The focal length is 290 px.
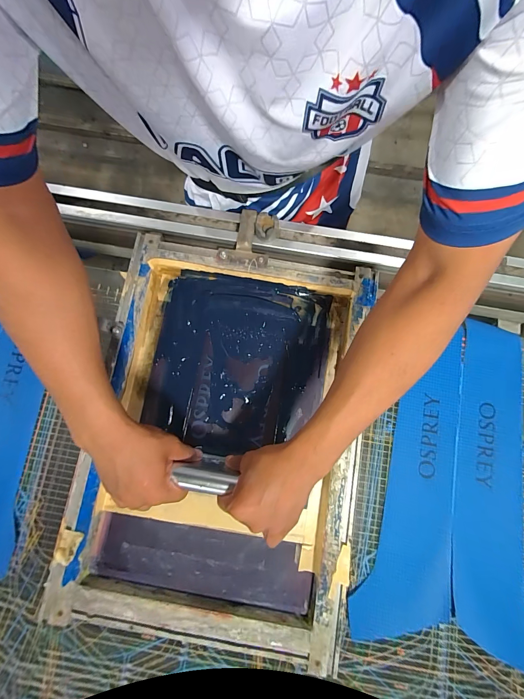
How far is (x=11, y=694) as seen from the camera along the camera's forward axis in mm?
380

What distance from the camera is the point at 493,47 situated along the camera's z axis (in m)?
0.143

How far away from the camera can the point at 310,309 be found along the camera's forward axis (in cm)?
46.7

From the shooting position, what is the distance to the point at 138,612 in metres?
0.373

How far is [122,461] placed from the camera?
285 mm

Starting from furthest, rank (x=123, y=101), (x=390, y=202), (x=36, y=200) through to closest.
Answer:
1. (x=390, y=202)
2. (x=123, y=101)
3. (x=36, y=200)

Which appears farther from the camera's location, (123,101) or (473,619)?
(473,619)

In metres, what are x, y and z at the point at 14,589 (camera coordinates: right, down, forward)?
(-0.344, 0.334, 0.401)

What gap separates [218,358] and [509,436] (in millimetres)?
450

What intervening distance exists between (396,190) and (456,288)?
1354 millimetres

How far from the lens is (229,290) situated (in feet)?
1.553

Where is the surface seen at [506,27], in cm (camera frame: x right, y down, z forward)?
(11.4, -15.0, 13.4)

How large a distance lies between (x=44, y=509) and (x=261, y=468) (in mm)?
354

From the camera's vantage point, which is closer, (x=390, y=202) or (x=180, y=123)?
(x=180, y=123)

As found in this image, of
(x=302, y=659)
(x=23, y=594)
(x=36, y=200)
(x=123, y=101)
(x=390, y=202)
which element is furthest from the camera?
(x=390, y=202)

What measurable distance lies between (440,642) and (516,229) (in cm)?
50.9

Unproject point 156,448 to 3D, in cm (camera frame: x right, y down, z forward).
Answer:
(-11.2, 10.5, 30.7)

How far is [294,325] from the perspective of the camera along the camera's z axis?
463 mm

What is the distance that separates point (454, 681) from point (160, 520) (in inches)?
17.23

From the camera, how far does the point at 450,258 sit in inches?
8.75

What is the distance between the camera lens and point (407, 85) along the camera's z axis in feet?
0.596

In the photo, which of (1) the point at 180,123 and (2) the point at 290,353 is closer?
(1) the point at 180,123

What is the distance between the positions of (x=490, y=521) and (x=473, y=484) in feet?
0.162
